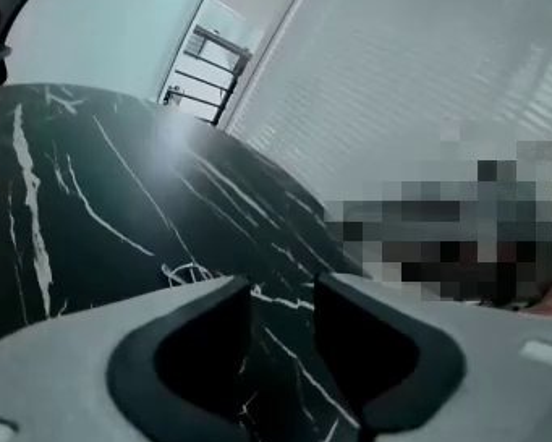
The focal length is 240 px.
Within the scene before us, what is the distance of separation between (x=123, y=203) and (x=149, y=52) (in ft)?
5.107

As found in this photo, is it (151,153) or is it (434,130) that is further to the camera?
(434,130)

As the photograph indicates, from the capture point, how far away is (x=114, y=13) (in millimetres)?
944

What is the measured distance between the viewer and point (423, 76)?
468 mm

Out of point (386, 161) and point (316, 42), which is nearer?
point (386, 161)

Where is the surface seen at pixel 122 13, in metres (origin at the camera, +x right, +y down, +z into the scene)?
(-0.944, -1.158, 0.969)

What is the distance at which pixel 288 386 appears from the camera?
9.37 inches

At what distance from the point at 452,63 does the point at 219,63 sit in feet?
7.003

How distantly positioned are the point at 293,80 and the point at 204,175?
1.651ft

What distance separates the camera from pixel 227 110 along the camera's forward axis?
3.001ft

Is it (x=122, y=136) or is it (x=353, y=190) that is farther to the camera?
(x=353, y=190)

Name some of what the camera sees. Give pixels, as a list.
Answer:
- glasses [193, 271]

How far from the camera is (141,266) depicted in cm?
25.1

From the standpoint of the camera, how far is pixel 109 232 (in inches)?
9.98

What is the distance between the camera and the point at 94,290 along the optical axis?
0.667 ft

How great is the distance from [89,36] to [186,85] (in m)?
0.972

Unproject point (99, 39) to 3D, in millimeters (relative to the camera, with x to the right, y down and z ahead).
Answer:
(-1085, -1009, 1011)

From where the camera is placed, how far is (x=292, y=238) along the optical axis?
17.33 inches
